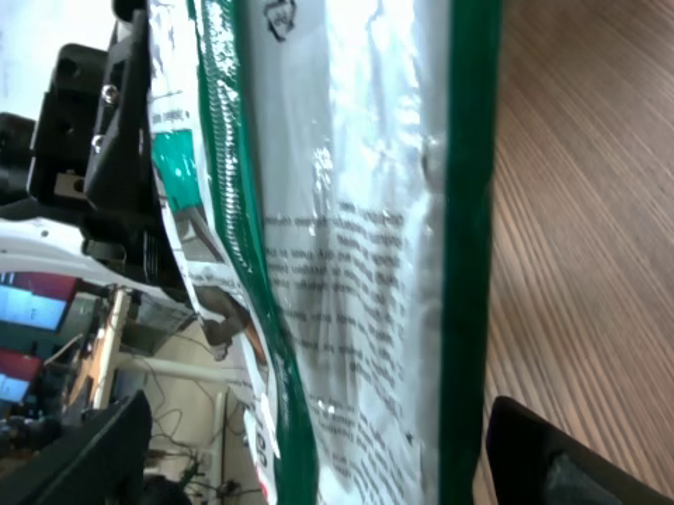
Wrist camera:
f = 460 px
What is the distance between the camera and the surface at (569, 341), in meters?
approx. 0.272 meters

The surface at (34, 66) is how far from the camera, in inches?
approx. 76.9 inches

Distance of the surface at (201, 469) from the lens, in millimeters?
approx. 2116 millimeters

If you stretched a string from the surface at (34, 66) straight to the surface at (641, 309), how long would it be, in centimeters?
approx. 243.6 centimeters

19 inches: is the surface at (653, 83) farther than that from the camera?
nope

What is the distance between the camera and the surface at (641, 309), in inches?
approx. 9.7 inches

